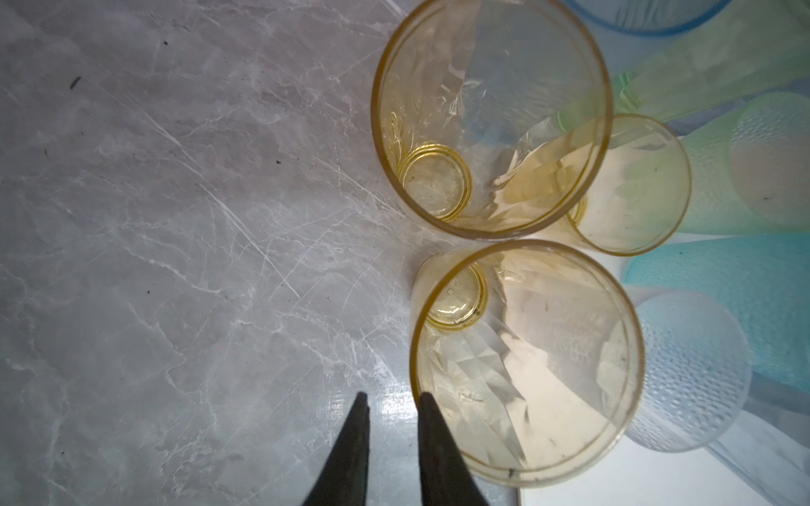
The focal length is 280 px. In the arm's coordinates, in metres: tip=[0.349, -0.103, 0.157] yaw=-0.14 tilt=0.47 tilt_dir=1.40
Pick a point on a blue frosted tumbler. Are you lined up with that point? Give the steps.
Blue frosted tumbler: pixel (718, 260)
Where the gripper would land: (389, 313)
Gap right in the image ≈ 0.191 m
Gap up in the image ≈ 0.043 m
Image right, in the arm's axes = (cos(yaw), sin(yaw)) = (cos(-0.14), sin(-0.14)) = (0.990, -0.140)
Image up, in the arm's axes = (-sin(yaw), cos(yaw)) = (0.140, 0.990)
Move = gap right * image right + gap up * image up = 0.191 * (0.990, -0.140) + 0.043 * (0.140, 0.990) = (0.195, 0.016) m
Target = tip + move = (0.349, -0.103) + (0.195, 0.016) = (0.544, -0.087) m
Length of the move = sqrt(0.195^2 + 0.016^2) = 0.196 m
Lined up (within 0.02 m)? 0.196 >= 0.02, so no
